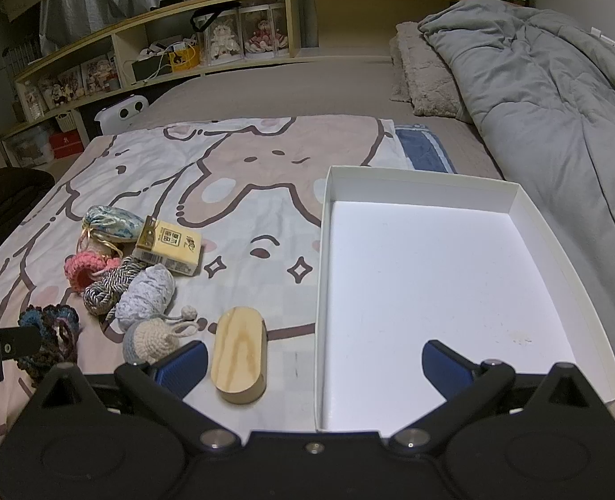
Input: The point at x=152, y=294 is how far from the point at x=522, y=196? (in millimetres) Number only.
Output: 459
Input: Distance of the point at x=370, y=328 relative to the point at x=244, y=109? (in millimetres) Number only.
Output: 653
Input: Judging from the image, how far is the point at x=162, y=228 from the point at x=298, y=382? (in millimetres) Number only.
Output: 232
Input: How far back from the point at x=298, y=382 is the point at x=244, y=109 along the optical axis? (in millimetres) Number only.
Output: 487
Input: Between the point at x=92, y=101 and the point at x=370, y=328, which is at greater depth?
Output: point at x=92, y=101
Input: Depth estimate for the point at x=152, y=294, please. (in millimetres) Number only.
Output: 299
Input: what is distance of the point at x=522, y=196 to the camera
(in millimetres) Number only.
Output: 373
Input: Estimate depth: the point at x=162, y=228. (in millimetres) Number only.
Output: 360
